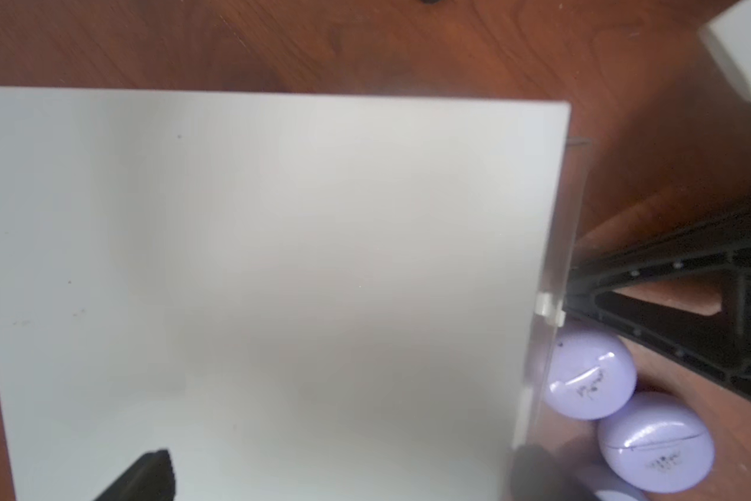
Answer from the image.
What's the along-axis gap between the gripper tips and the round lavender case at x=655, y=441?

7.3 centimetres

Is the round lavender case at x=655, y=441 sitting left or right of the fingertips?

Right

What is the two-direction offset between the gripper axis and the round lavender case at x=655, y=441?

Right 15.8 centimetres / down 9.3 centimetres

